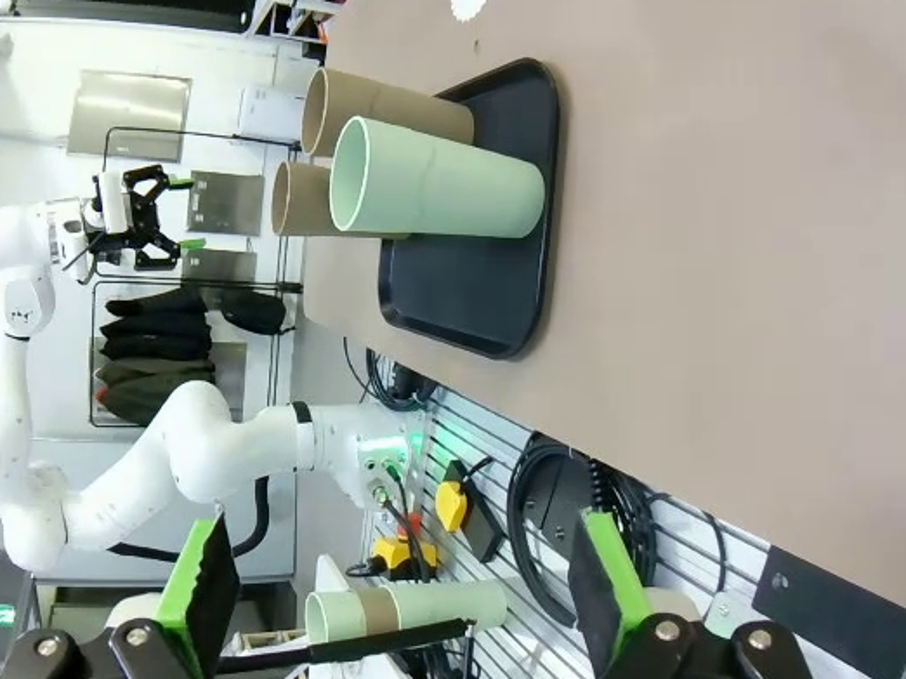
the tray near (478, 278) to the mint cup near (434, 190) dist = 15.7 cm
the mint cup est. width = 7.5 cm
the mint cup max extent = 17.4 cm
